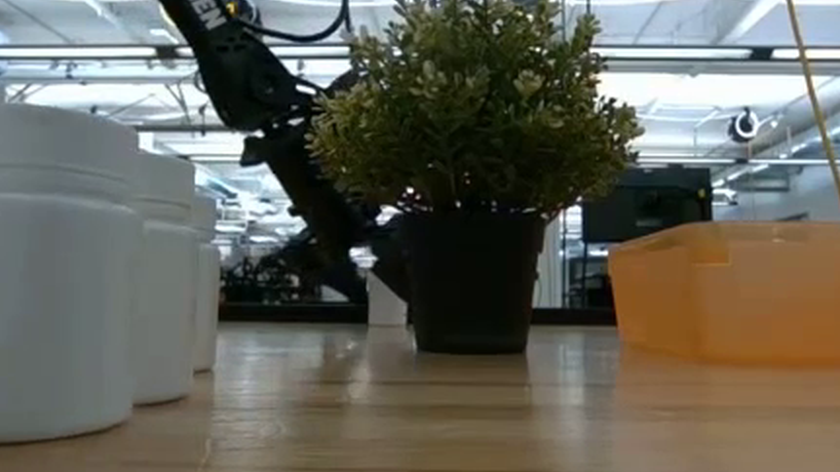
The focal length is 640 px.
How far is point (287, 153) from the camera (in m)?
0.58
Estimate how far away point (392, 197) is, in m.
0.66
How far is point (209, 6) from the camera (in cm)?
54.8
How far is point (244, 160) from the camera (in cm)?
57.9
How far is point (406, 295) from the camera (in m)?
0.63
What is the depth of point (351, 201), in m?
0.62
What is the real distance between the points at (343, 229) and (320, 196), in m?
0.04
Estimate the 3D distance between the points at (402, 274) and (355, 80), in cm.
20.0
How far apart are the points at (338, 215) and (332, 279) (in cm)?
9.8
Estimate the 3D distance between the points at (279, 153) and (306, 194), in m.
0.04
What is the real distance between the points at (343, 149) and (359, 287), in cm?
15.5
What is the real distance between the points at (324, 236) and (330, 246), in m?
0.01
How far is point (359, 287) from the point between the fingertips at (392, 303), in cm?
4.4
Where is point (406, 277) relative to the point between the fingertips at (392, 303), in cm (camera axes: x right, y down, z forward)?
1.9, -3.1, -5.0
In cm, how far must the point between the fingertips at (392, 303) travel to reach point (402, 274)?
6.5
